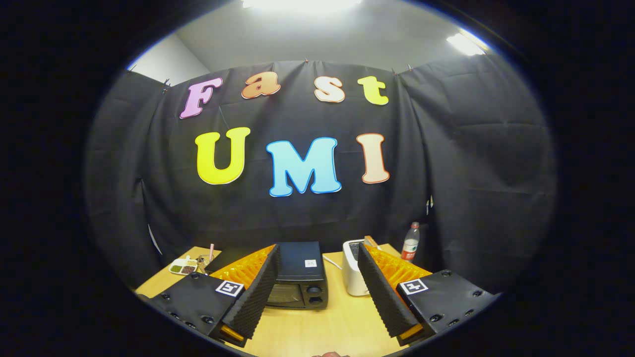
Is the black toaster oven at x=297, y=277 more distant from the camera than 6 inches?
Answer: yes
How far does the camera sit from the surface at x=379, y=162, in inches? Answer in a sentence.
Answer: Relative to the camera, the surface at x=379, y=162 sits at a depth of 37.1 inches.
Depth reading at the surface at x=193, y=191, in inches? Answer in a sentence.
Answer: From where the picture was taken, the surface at x=193, y=191 is about 28.3 inches away.
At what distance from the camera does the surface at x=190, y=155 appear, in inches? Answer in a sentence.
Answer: Along the camera's viewing axis, the surface at x=190, y=155 is 28.2 inches out.
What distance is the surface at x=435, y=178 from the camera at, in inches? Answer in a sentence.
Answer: The surface at x=435, y=178 appears at a camera distance of 30.9 inches.
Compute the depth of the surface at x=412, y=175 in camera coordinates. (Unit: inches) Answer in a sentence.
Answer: Seen from the camera, the surface at x=412, y=175 lies at a depth of 35.6 inches.
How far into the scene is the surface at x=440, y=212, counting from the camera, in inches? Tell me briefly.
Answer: The camera depth at the surface at x=440, y=212 is 28.3 inches.
